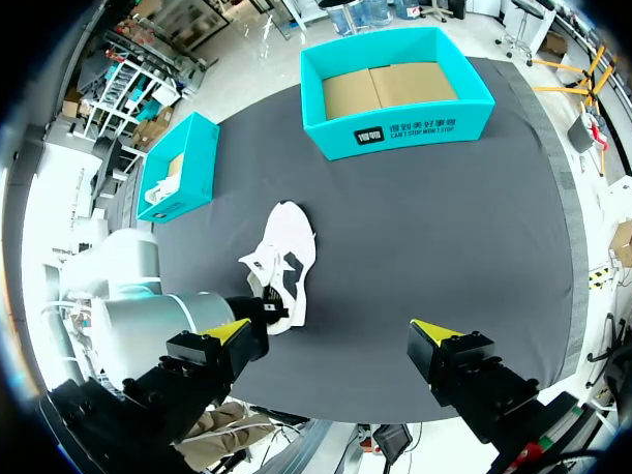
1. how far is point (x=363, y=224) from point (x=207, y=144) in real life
~58.0 centimetres
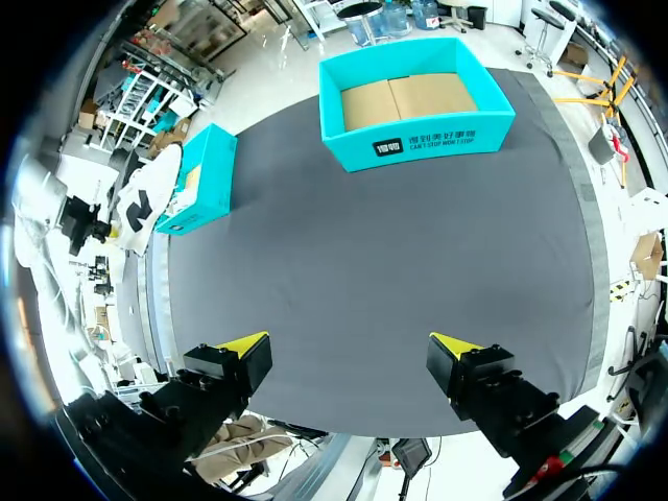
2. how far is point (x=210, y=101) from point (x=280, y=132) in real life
~298.7 centimetres
